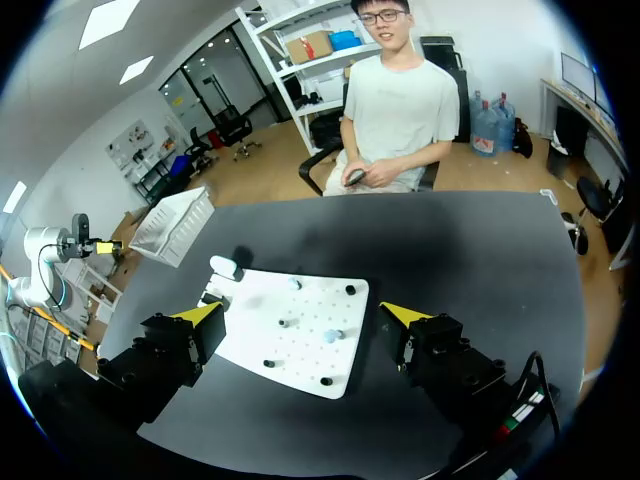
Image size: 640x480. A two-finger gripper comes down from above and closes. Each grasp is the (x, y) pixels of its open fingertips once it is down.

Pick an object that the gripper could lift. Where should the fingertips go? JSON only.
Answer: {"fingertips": [[225, 289], [231, 255]]}

